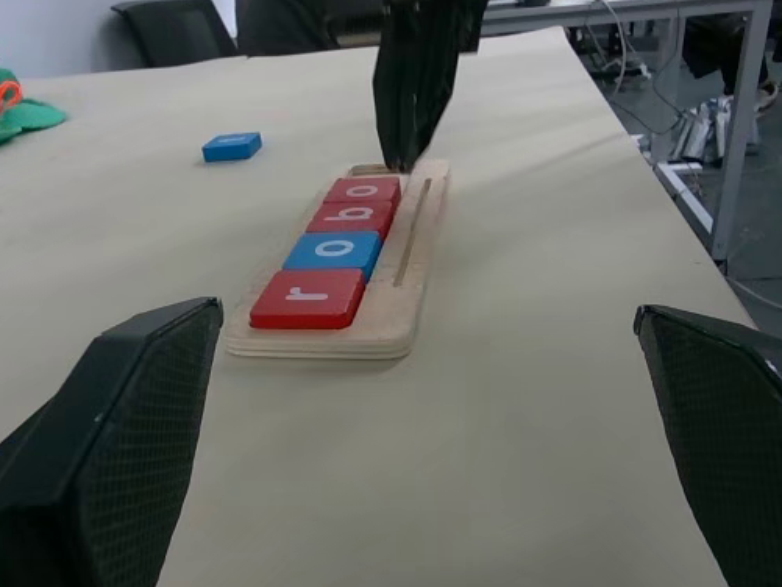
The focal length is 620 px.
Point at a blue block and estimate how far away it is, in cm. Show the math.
Location: (231, 147)
Opposite edges: (201, 150), (261, 145)
Span in the image = √((261 − 201)² + (150 − 145)²) = 60 px
Real span ≈ 3.6 cm
Depth = focal length × real span / span in the image = 620 × 3.6 / 60 = 37.2 cm
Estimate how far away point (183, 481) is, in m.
0.086
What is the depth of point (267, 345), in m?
0.185
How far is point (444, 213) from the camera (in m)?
0.261
